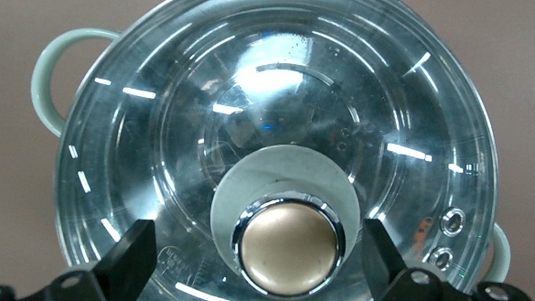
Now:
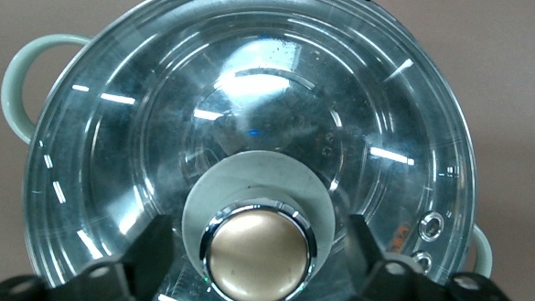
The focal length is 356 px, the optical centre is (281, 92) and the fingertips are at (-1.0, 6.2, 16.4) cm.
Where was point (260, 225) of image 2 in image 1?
[291, 218]
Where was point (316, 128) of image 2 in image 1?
[333, 123]
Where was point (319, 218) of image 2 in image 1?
[345, 211]
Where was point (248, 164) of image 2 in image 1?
[276, 158]
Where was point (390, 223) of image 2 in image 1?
[410, 218]
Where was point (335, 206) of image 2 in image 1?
[358, 200]
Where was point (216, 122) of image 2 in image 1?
[233, 116]
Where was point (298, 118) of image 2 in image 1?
[314, 113]
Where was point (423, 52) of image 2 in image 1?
[447, 48]
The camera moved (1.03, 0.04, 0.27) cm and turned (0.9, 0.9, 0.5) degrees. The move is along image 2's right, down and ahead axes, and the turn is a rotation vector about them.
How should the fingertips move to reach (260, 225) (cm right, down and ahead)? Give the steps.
Match in image 1: (291, 218)
Lens distortion: small
With the camera's turn undone = (291, 218) rotated by (-0.9, -0.9, -0.5) degrees = (287, 224)
Disparity in x = 287 − 260 = 27 px
Pixels from centre = 287 − 281 = 6 px
Depth = (focal length × move right − pixels from centre × move ahead) ÷ disparity = (356 × 1.03 − 6 × 0.27) ÷ 27 = (366.68 − 1.62) ÷ 27 = 365.06 ÷ 27 = 13.5 cm
Right of the camera = (x − centre x) × depth ÷ focal length = (260 − 281) × 13.5 ÷ 356 = -0.8 cm
Down from the camera = (y − centre y) × depth ÷ focal length = (225 − 92) × 13.5 ÷ 356 = 5.0 cm
From the fingertips = (right, down, depth) − fingertips = (-0.8, 5.0, 13.5) − (-1.0, 6.2, 16.4) = (0.2, -1.2, -2.9) cm
Between the fingers? maybe
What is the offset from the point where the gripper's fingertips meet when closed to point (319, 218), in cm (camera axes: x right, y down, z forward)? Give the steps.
Match in image 1: (345, 211)
Lens distortion: small
With the camera's turn undone = (345, 211) rotated by (-0.9, -0.9, -0.5) degrees = (341, 216)
Disparity in x = 341 − 319 = 22 px
Pixels from centre = 341 − 281 = 60 px
Depth = (focal length × move right − pixels from centre × move ahead) ÷ disparity = (356 × 1.03 − 60 × 0.27) ÷ 22 = (366.68 − 16.2) ÷ 22 = 350.48 ÷ 22 = 15.9 cm
Right of the camera = (x − centre x) × depth ÷ focal length = (319 − 281) × 15.9 ÷ 356 = 1.7 cm
Down from the camera = (y − centre y) × depth ÷ focal length = (218 − 92) × 15.9 ÷ 356 = 5.6 cm
From the fingertips = (right, down, depth) − fingertips = (1.7, 5.6, 15.9) − (-1.0, 6.2, 16.4) = (2.7, -0.6, -0.5) cm
Between the fingers? maybe
